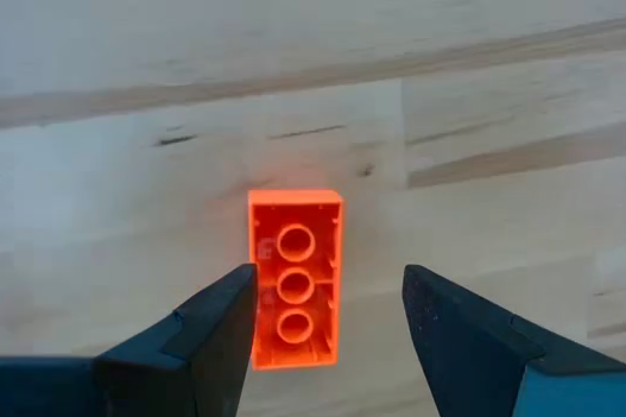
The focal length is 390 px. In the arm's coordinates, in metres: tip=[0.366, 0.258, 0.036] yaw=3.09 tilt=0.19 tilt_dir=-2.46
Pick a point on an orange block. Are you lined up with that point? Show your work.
Orange block: at (295, 215)
Going straight down, the gripper lands at: (325, 263)
Offset right in the image ≈ -0.009 m
Offset up in the image ≈ 0.016 m
Image right, in the arm's axes = (cos(yaw), sin(yaw)) = (cos(3.09), sin(3.09)) = (-0.999, 0.052)
Image up, in the arm's axes = (-sin(yaw), cos(yaw)) = (-0.052, -0.999)
Move = offset right × image right + offset up × image up = -0.009 × (-0.999, 0.052) + 0.016 × (-0.052, -0.999) = (0.008, -0.016) m
New position = tip + move = (0.366, 0.258) + (0.008, -0.016) = (0.374, 0.242) m
Length of the move = √(0.008² + (-0.016)²) = 0.018 m
Lined up (within 0.02 m)? 0.018 < 0.02, so yes
